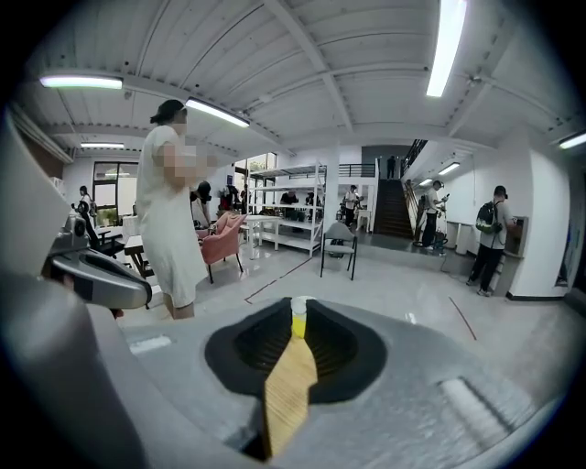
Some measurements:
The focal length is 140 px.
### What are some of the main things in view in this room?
People, chairs, shelves, a staircase, ceiling lights

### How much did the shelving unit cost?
The photo can't show what the shelving unit cost.

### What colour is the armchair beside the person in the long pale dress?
Pink

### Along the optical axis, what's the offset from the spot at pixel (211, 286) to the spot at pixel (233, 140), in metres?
1.96

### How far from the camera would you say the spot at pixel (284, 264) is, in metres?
2.42

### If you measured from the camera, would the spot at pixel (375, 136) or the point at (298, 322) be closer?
point at (298, 322)

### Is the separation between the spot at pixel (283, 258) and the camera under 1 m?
No.

